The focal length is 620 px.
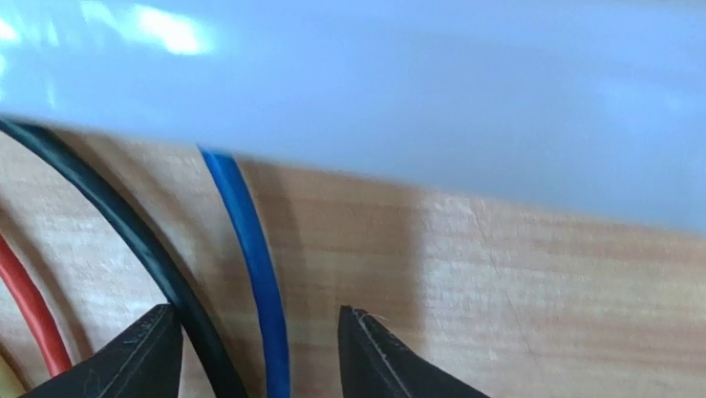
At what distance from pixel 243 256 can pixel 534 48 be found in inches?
4.17

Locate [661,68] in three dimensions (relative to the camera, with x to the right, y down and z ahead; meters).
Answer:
(0.025, -0.011, 0.056)

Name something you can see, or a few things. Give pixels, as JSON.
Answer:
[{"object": "blue cable", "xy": [260, 268]}, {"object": "black cable", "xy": [148, 254]}]

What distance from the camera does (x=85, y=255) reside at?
0.480 feet

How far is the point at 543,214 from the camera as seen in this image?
151 millimetres

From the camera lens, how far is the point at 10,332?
146 mm

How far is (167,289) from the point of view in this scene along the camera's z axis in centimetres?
14.2

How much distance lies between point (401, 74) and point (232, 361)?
114 mm

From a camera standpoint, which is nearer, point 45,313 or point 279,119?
point 279,119

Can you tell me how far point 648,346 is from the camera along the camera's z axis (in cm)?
15.6

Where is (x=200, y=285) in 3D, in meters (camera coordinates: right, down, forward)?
(-0.038, 0.021, 0.149)

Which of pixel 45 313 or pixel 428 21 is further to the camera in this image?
pixel 45 313

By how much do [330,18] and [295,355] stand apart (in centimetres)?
11.3

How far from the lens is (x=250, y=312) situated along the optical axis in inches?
5.91

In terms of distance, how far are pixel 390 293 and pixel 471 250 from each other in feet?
0.07

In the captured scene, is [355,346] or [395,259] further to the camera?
[395,259]

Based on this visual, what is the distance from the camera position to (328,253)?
15.0 centimetres

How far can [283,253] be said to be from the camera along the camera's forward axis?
0.15 m
